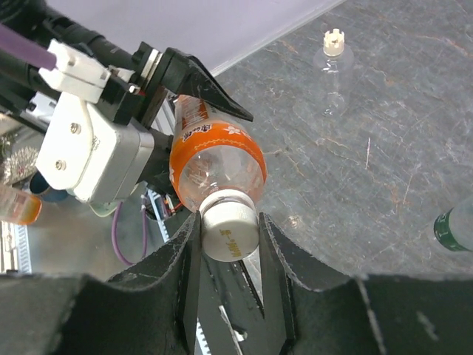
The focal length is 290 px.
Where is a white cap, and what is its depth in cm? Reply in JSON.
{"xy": [230, 229], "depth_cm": 13.3}
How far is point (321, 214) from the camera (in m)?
0.545
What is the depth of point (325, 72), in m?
0.500
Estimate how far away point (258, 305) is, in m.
0.517
